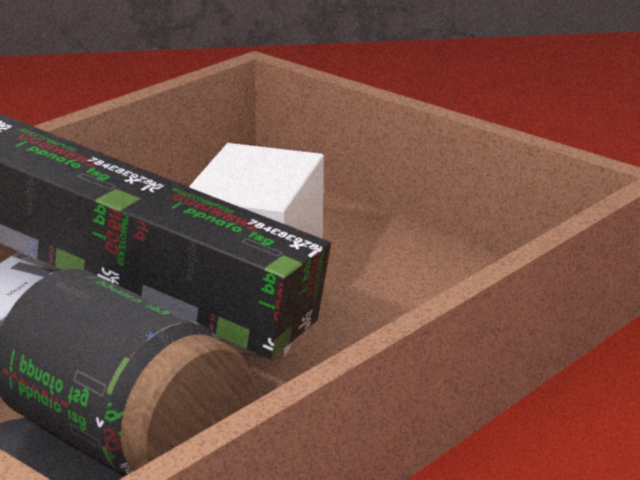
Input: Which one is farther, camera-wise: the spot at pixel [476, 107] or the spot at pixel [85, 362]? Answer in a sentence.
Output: The spot at pixel [476, 107] is deeper.
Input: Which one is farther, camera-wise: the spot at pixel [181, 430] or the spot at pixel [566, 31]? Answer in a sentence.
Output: The spot at pixel [566, 31] is deeper.
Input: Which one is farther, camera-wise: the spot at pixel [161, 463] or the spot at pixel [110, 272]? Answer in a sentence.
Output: The spot at pixel [110, 272] is deeper.
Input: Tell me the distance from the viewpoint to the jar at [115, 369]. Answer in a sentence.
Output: I'd estimate 58.7 centimeters.
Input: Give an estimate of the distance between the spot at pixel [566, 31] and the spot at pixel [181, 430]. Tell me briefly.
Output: Just about 71.5 centimeters.
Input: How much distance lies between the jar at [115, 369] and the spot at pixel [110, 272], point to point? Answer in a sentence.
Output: I get 8.9 centimeters.
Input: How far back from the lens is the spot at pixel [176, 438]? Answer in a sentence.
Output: The depth is 59.3 centimeters.
